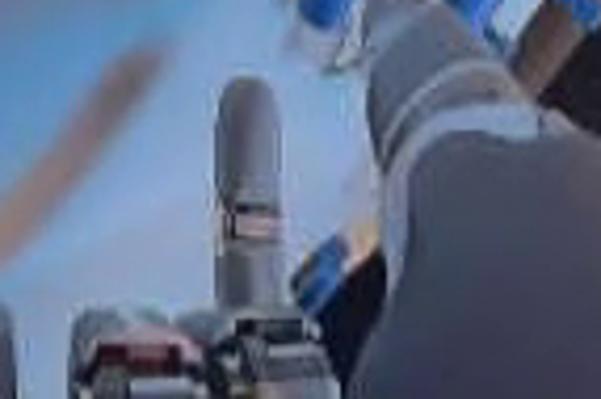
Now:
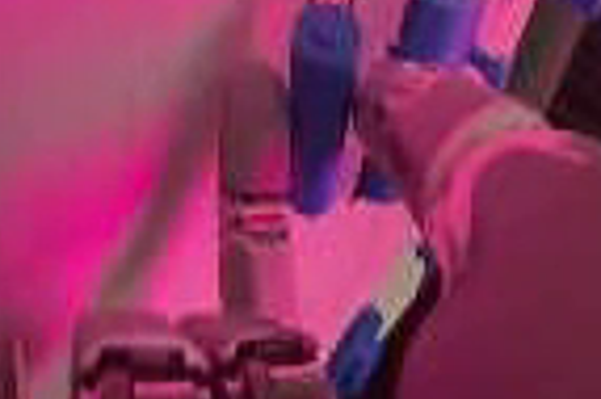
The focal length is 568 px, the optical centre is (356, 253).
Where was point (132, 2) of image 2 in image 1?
out of view
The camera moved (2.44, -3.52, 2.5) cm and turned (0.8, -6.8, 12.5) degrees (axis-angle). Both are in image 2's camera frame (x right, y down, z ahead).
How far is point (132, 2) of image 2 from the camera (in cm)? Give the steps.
Same point in image 1: out of view, so can't triangulate
Depth ≈ 9.3 cm
